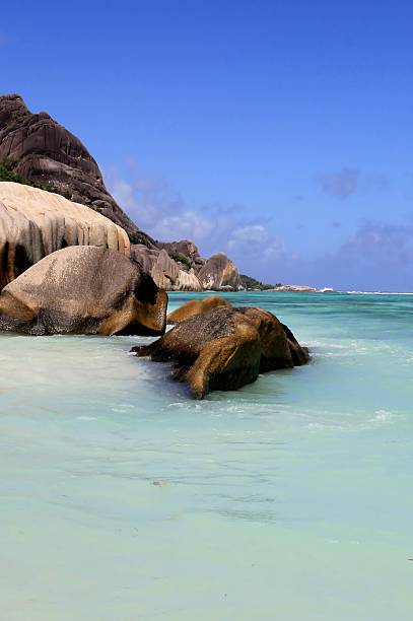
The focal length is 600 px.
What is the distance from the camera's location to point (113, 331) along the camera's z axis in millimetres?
11070

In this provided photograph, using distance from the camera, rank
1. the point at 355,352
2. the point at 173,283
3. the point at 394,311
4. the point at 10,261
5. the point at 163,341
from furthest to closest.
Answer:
the point at 173,283 → the point at 394,311 → the point at 10,261 → the point at 355,352 → the point at 163,341

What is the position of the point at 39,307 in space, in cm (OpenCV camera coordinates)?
(-310, -5, 1114)

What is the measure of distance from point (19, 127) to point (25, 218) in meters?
69.1

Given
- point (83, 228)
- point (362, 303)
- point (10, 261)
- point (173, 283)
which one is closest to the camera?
point (10, 261)

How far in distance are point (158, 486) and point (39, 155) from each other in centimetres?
7421

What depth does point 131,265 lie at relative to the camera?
448 inches

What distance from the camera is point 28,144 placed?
241ft

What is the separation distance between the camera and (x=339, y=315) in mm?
23891

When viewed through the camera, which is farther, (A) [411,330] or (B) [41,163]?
(B) [41,163]

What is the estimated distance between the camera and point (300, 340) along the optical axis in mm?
12594

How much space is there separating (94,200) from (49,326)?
61.6 m

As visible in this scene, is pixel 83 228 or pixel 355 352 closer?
pixel 355 352

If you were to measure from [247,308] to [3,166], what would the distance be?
6669cm

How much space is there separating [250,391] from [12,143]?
7576 centimetres

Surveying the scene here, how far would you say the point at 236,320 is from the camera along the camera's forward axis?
6.90m

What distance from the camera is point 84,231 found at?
15.5 meters

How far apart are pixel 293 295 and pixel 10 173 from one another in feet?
113

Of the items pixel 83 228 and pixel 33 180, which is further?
pixel 33 180

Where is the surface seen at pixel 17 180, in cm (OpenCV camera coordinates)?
(-1972, -1363, 6278)

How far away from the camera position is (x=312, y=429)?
188 inches

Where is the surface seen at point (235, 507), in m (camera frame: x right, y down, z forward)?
(0.15, 0.98, 2.99)

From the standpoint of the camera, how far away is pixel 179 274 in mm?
63375
